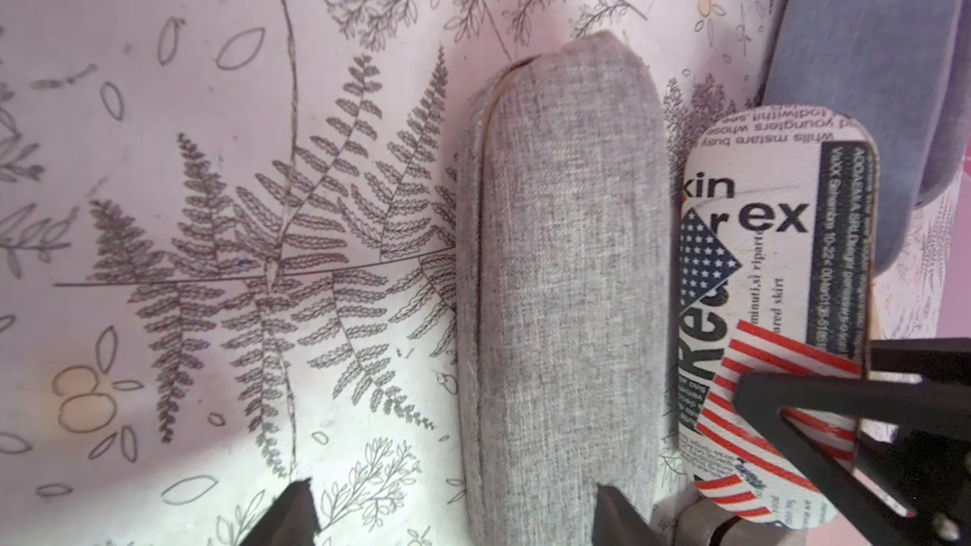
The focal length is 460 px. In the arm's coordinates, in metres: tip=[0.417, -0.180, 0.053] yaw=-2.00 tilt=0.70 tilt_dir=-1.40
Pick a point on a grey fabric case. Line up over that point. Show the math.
Grey fabric case: at (565, 314)
Where the gripper would land: (384, 420)
Error right in the picture ≈ 0.037 m
Error up in the picture ≈ 0.029 m
Picture right, in the arm's axes = (cos(yaw), sin(yaw)) = (cos(-2.00), sin(-2.00)) = (-0.416, -0.909)
Picture up, in the arm's axes = (-sin(yaw), cos(yaw)) = (0.909, -0.416)
Move = error right × picture right + error up × picture up = 0.037 × (-0.416, -0.909) + 0.029 × (0.909, -0.416) = (0.011, -0.046) m
Target = tip + move = (0.417, -0.180) + (0.011, -0.046) = (0.428, -0.226) m
Length of the move = √(0.011² + (-0.046)²) = 0.047 m
Lined up to begin with (within 0.02 m)? 0.047 ≥ 0.02, so no
